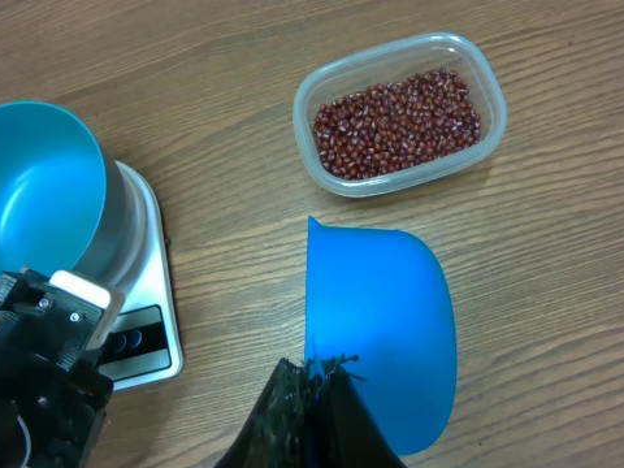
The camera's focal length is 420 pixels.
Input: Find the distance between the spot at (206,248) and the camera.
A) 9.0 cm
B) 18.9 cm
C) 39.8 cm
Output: C
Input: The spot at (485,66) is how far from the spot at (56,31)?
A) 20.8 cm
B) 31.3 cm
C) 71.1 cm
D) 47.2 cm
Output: D
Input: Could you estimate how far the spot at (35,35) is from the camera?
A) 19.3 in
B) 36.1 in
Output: A
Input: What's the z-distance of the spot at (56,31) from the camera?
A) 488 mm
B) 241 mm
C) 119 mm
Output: A
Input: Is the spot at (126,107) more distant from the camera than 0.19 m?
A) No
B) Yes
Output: B
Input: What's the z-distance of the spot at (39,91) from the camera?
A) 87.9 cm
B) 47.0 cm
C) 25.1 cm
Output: B
